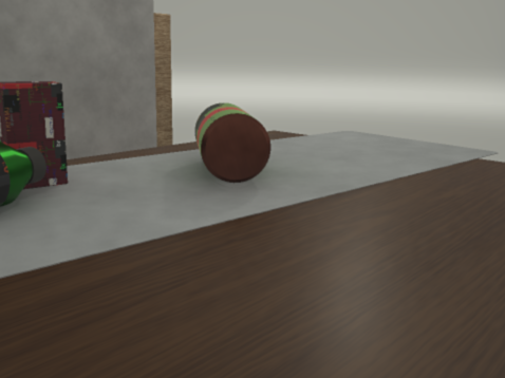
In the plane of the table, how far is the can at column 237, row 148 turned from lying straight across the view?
81°
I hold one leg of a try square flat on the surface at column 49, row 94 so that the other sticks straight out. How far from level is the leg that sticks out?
0°
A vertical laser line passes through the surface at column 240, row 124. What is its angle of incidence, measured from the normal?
88°
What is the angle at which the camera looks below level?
15°
